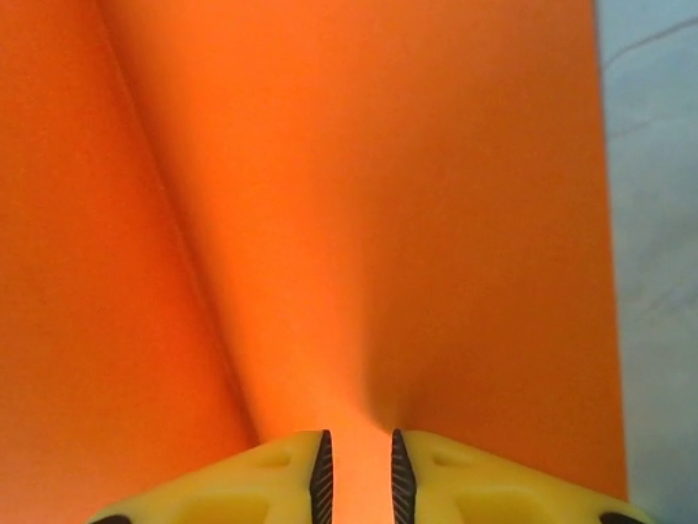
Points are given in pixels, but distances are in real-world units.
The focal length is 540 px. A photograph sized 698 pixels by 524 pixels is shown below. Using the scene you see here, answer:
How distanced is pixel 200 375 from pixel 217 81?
0.060m

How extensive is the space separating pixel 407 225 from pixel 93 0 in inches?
2.98

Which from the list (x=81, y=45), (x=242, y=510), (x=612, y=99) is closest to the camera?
(x=612, y=99)

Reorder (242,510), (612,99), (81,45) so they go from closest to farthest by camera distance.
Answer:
1. (612,99)
2. (242,510)
3. (81,45)

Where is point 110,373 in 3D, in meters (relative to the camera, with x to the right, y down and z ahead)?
(-0.042, 0.020, 0.094)

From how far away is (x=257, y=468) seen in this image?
0.076 meters

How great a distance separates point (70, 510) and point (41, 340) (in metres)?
0.030

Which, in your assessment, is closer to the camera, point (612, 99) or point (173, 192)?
point (612, 99)

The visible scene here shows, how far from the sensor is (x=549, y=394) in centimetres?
6.4

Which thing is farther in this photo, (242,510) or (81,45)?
(81,45)

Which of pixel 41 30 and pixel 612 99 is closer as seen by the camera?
pixel 612 99

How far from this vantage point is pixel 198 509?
0.068 m

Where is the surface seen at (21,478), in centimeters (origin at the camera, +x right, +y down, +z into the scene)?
(-5.0, 3.3, 8.3)

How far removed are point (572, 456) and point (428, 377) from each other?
2.1cm

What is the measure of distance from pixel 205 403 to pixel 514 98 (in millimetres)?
89

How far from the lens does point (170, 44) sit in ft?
0.292

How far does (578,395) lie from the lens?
6.1 centimetres

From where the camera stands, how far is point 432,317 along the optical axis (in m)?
0.071

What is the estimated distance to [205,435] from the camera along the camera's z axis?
0.369 feet

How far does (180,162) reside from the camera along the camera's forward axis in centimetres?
10.0

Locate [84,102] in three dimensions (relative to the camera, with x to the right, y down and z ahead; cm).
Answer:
(-4.6, -2.8, 9.3)

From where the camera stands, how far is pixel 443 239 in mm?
64

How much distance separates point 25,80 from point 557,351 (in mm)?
89
